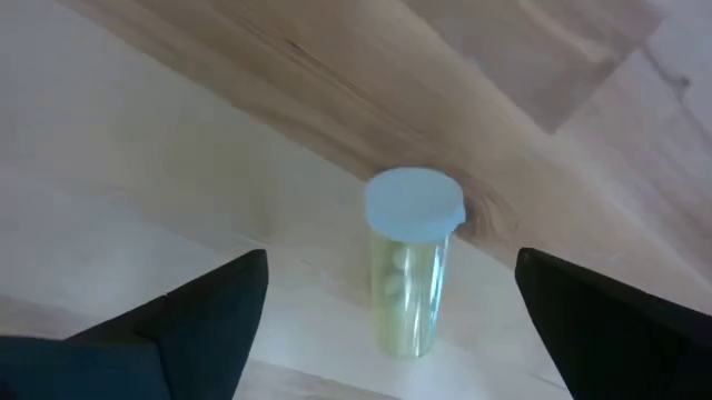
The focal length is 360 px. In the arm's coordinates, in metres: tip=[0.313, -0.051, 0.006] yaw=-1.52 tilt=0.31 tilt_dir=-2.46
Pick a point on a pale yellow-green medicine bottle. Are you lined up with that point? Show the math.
Pale yellow-green medicine bottle: at (408, 282)
Spot straight below the gripper: (385, 246)
Error right in the picture ≈ 0.009 m
Error up in the picture ≈ -0.016 m
Picture right, in the arm's axes = (cos(yaw), sin(yaw)) = (cos(-1.52), sin(-1.52)) = (0.051, -0.999)
Picture up, in the arm's axes = (-sin(yaw), cos(yaw)) = (0.999, 0.051)
Move = error right × picture right + error up × picture up = 0.009 × (0.051, -0.999) + (-0.016) × (0.999, 0.051) = (-0.016, -0.010) m
Target = tip + move = (0.313, -0.051) + (-0.016, -0.010) = (0.297, -0.061) m
Length of the move = √((-0.016)² + (-0.010)²) = 0.019 m
Lined up (within 0.02 m)? 0.019 < 0.02, so yes
